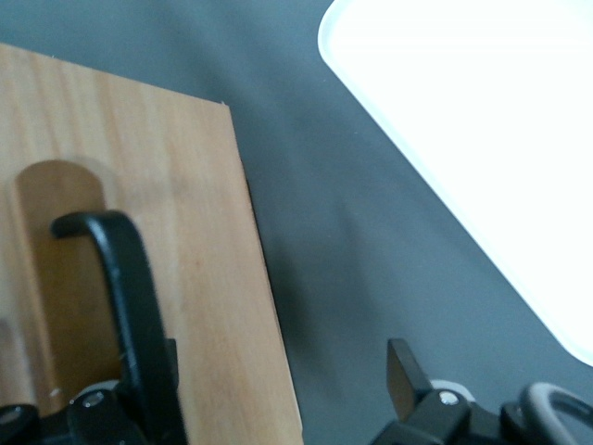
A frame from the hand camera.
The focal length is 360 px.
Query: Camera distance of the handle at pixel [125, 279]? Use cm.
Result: 10.1 cm.
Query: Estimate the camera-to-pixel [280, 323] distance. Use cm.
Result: 42.6 cm.
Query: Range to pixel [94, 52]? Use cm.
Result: 55.0 cm.
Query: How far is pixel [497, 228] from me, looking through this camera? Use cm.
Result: 29.4 cm.
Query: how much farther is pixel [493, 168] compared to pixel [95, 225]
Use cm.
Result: 18.7 cm.
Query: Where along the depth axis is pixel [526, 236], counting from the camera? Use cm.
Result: 28.3 cm.
